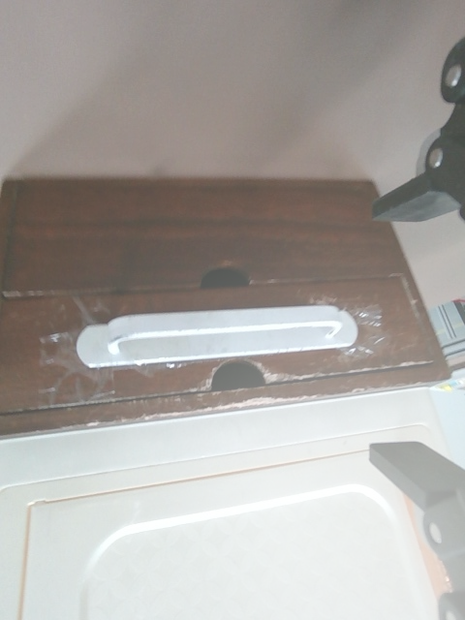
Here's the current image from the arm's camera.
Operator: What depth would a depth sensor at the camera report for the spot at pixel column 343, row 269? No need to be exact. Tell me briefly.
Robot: Roughly 333 mm.
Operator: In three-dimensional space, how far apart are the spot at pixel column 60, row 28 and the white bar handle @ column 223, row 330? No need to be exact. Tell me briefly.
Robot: It comes to 208 mm.
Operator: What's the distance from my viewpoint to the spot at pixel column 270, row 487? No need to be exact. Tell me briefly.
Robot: Somewhere near 250 mm.
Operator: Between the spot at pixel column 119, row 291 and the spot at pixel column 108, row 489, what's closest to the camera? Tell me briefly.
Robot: The spot at pixel column 108, row 489 is the nearer one.
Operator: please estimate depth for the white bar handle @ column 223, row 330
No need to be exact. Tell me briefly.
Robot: Roughly 264 mm.
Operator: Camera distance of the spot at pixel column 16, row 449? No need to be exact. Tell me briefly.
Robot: Approximately 230 mm.
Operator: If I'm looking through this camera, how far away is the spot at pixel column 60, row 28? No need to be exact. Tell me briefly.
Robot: 220 mm.
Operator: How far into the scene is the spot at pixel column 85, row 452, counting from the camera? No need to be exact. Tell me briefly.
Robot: Maybe 237 mm.
